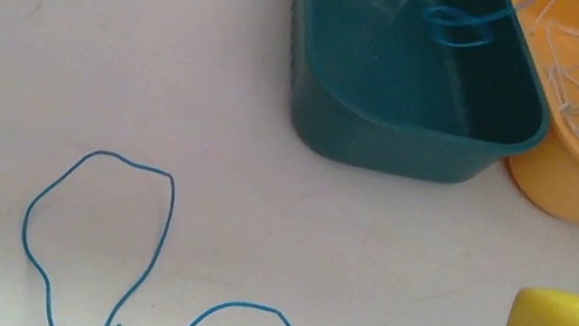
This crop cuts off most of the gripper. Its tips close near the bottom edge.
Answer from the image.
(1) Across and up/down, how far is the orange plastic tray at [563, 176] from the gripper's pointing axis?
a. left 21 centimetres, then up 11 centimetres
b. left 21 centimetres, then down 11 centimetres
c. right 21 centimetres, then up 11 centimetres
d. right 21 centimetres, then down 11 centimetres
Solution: d. right 21 centimetres, then down 11 centimetres
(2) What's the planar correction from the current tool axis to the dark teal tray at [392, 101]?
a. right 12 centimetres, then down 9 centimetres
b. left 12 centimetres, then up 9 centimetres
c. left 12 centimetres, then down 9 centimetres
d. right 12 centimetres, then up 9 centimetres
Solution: a. right 12 centimetres, then down 9 centimetres
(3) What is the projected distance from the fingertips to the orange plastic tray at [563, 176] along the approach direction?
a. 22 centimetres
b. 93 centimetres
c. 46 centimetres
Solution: a. 22 centimetres
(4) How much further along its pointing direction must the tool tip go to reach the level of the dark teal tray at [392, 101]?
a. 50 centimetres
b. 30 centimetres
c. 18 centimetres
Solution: b. 30 centimetres
